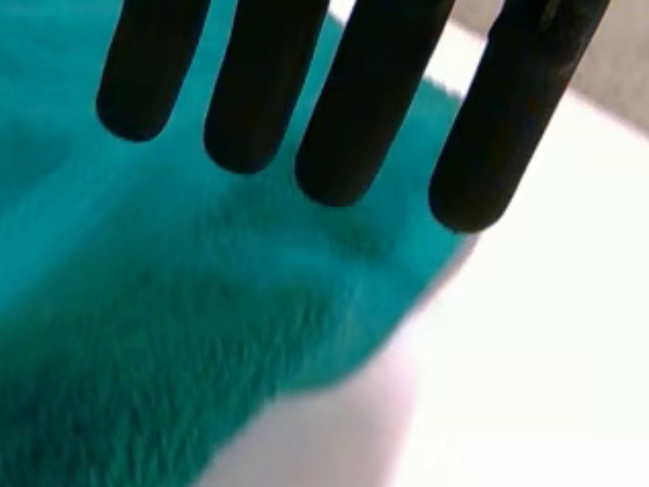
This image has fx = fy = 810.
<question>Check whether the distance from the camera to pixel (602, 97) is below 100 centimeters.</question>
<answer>yes</answer>
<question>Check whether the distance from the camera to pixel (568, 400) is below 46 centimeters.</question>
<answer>yes</answer>
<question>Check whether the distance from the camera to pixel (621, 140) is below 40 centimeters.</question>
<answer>no</answer>
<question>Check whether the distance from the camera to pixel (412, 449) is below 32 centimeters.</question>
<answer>yes</answer>
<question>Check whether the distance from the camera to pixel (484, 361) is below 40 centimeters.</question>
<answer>yes</answer>
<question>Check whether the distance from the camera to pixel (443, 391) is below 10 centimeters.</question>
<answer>no</answer>
